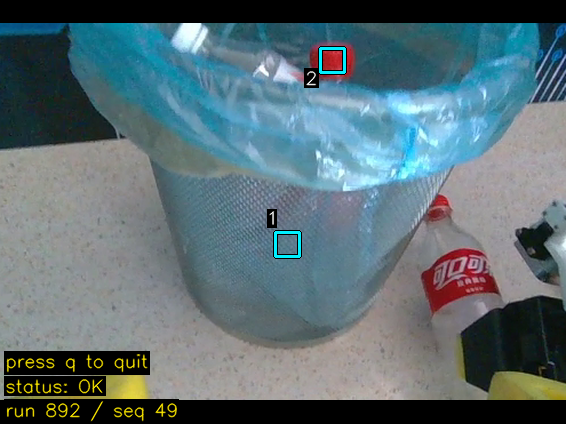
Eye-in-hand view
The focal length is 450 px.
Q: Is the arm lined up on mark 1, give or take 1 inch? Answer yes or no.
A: No
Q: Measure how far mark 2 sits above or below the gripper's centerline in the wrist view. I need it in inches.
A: Up: 1.6 inches
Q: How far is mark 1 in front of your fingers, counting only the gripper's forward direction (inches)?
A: 6.8 inches
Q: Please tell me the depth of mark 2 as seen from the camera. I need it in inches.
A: 11.5 inches
